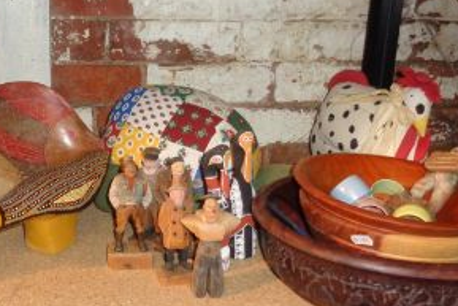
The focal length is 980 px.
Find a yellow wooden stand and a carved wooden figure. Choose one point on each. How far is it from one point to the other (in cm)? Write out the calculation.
Yellow wooden stand: pixel (51, 232), depth ≈ 148.9 cm
Carved wooden figure: pixel (209, 246), depth ≈ 137.1 cm
Offset in the image plane ≈ 23.2 cm
Depth offset = 148.9 - 137.1 = 11.8 cm
Straight-line distance = sqrt(offset in the image plane^2 + depth offset^2) = sqrt(23.2^2 + 11.8^2) = 26.0 cm
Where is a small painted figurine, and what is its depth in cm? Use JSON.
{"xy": [233, 191], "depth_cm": 143.1}
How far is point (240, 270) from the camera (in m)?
1.462
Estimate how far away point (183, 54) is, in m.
1.726
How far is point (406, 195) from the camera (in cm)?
139.1
